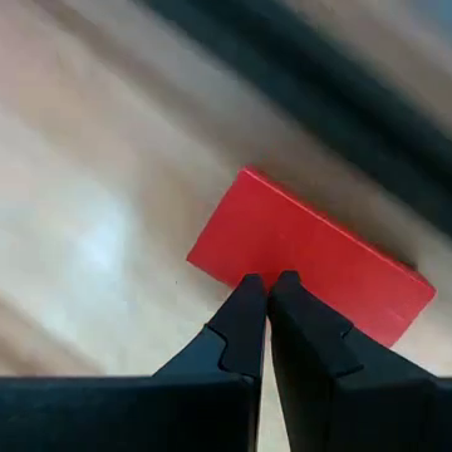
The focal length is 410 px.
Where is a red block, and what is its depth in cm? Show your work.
Pixel: (266, 236)
Endpoints: (214, 211), (404, 332)
Apparent span = √((404 − 214)² + (332 − 211)²) = 225 px
Real span ≈ 6.1 cm
Distance from the camera = focal length × real span / apparent span = 410 × 6.1 / 225 = 11.1 cm
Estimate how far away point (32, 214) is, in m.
0.130
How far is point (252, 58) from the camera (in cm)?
11.1
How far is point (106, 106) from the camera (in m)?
0.120
